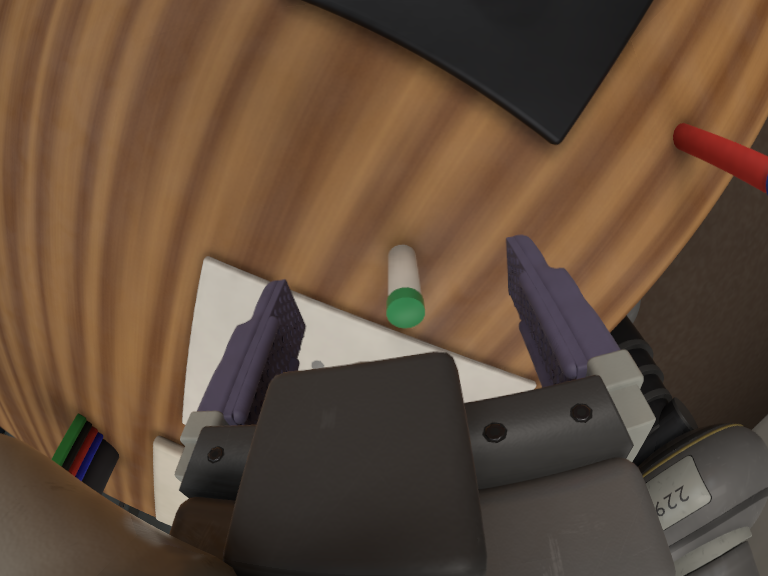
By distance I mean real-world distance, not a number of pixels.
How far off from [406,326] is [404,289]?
0.022 meters

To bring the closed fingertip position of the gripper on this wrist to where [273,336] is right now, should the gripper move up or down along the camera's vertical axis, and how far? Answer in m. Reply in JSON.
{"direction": "down", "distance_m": 0.019}

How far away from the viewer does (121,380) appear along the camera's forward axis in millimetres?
351

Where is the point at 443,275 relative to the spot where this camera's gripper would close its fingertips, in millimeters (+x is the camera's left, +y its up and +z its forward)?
(-38, 8, 111)

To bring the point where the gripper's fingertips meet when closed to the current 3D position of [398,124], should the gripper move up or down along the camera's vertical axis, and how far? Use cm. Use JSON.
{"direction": "up", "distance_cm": 9.9}

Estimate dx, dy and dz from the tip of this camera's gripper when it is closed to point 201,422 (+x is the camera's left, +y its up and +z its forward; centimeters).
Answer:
(5.9, -4.0, -6.6)

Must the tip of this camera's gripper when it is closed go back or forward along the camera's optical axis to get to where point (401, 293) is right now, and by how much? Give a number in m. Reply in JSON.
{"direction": "forward", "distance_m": 0.045}

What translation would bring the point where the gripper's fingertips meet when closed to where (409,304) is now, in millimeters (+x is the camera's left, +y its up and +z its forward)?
(-7, -10, 42)

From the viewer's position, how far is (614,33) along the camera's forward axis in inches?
6.08

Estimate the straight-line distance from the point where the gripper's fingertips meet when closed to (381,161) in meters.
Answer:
0.102

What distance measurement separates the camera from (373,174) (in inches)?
8.95

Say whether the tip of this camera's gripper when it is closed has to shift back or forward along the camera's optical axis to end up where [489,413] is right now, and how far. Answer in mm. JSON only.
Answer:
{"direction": "back", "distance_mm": 91}

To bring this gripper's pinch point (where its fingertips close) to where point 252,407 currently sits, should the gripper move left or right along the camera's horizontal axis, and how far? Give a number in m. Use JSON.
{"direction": "left", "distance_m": 0.049}

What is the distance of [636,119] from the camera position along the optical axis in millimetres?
196

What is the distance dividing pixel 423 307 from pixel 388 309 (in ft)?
0.064

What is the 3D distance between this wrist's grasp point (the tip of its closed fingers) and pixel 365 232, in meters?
0.101

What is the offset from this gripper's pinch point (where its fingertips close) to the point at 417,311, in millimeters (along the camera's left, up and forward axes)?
(-12, -14, 44)

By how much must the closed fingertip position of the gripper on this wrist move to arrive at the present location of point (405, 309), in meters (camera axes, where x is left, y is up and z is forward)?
(-0.005, -0.013, 0.043)

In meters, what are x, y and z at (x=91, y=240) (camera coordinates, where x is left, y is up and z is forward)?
(0.259, 0.042, 0.250)

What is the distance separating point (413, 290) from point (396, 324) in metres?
0.022
